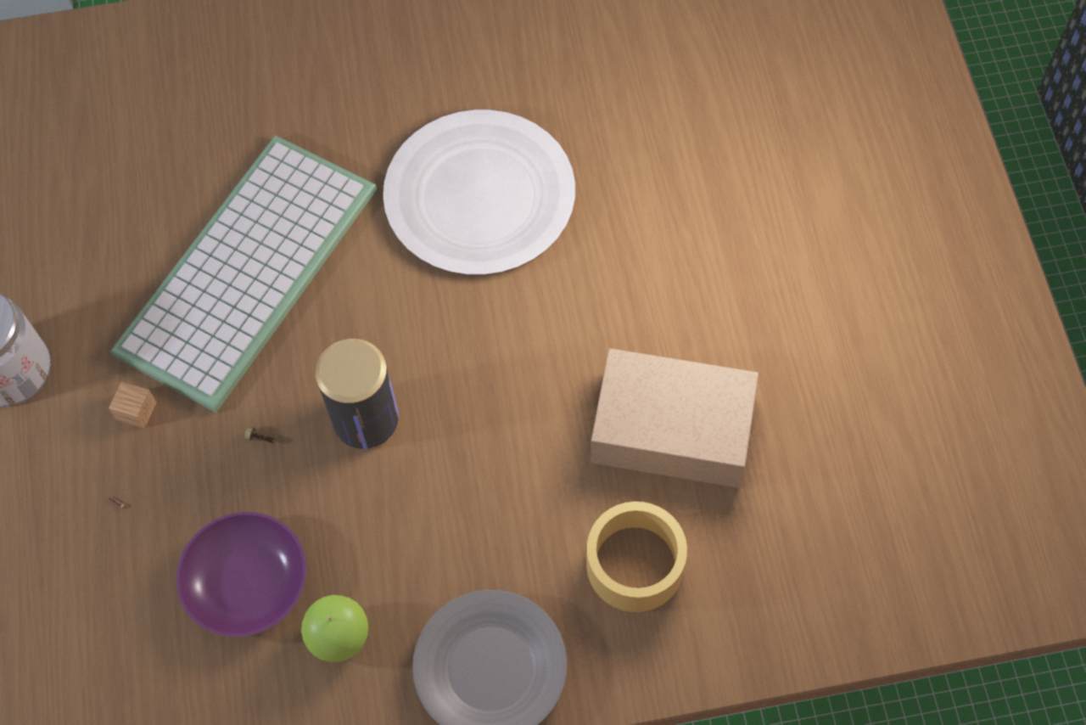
The camera depth at the box at [674, 418] is 1.49 m.
The plate at [489, 661] lies at a distance from the keyboard at [243, 272] of about 0.49 m.
The photo places the plate at [489, 661] at a depth of 1.45 m.
Along the camera's viewing axis, the bolt at [253, 434] is 1.54 m out.
